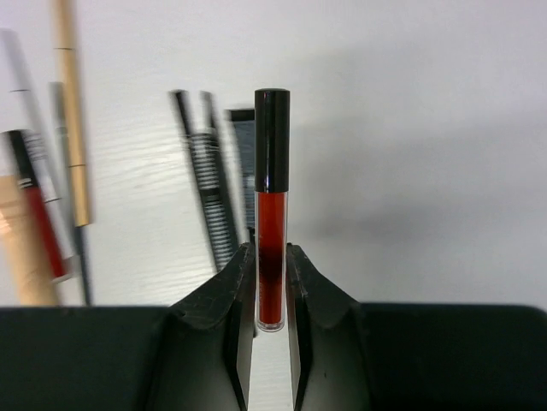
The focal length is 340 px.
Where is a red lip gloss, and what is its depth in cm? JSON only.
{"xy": [272, 102], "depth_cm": 12.1}
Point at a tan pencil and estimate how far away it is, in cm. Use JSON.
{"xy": [77, 169], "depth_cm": 22.0}
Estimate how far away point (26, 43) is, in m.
0.217
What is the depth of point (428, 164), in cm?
20.5
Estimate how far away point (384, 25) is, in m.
0.197
